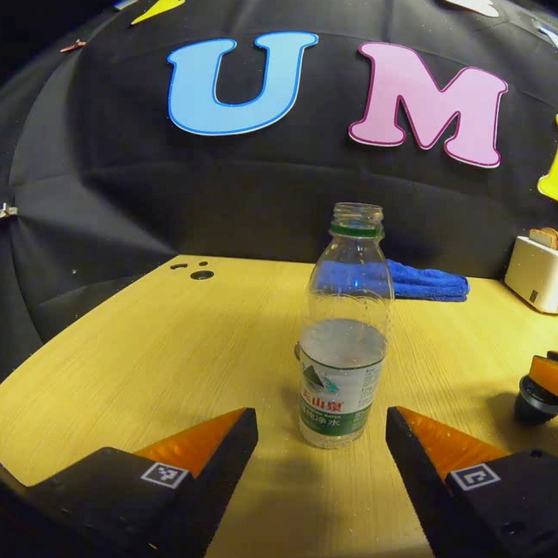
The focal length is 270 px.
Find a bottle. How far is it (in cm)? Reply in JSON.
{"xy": [348, 306], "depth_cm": 15.7}
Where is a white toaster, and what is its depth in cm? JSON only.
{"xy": [546, 270], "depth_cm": 48.2}
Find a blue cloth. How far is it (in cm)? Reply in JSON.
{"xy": [436, 285], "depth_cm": 55.3}
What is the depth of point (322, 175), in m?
0.526
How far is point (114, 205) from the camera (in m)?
0.526
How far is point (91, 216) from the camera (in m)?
0.500
